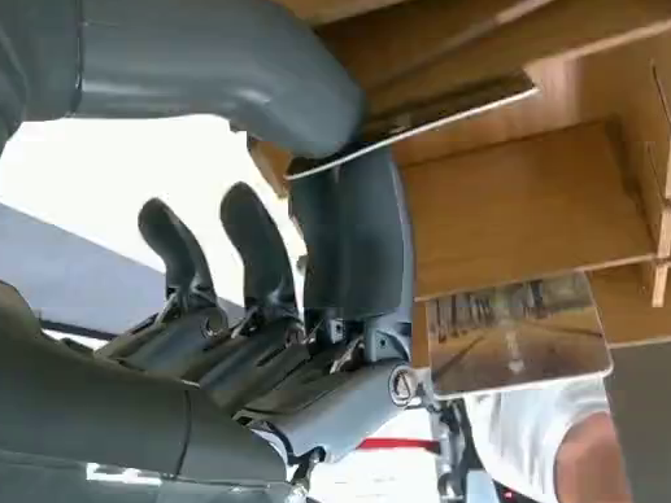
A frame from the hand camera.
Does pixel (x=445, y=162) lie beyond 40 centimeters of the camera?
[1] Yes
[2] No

2

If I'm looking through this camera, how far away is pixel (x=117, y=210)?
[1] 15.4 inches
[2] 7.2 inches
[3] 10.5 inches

1

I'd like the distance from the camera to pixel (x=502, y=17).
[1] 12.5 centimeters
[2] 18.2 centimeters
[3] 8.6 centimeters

1

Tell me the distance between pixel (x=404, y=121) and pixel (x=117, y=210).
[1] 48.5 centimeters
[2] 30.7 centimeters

2

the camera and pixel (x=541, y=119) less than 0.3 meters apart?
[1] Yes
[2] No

1

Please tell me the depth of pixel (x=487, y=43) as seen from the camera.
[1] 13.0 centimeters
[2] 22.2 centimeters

1

